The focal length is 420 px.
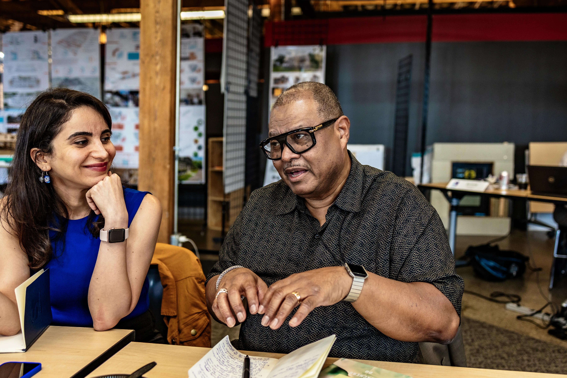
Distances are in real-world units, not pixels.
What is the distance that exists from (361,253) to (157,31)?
231 centimetres

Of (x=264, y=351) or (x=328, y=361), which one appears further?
(x=264, y=351)

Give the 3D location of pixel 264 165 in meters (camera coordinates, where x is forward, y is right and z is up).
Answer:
(7.23, -0.33, 0.40)

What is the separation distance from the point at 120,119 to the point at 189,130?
3.35 ft

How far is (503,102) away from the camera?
6883mm

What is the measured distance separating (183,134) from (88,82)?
1486mm

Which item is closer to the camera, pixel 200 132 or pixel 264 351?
pixel 264 351

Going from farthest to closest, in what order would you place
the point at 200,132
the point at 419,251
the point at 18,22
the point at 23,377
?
the point at 18,22 → the point at 200,132 → the point at 419,251 → the point at 23,377

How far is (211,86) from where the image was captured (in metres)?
7.40

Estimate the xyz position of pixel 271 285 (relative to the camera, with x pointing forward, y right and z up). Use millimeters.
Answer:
(1189, -34, -269)

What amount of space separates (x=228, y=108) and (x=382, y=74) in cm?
357

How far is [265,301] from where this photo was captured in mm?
1017

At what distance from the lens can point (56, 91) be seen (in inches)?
63.2

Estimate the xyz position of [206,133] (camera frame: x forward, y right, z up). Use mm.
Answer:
(7492, -1360, 983)

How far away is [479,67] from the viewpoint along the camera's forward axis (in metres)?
6.85

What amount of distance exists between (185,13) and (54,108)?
6.47 meters

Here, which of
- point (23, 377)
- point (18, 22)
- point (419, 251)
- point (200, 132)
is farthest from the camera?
point (18, 22)

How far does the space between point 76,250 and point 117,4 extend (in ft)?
25.0

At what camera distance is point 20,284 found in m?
1.33

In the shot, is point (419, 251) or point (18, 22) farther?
point (18, 22)

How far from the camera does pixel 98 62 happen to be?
235 inches

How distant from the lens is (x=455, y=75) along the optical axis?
690 centimetres

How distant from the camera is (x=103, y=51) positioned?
321 inches
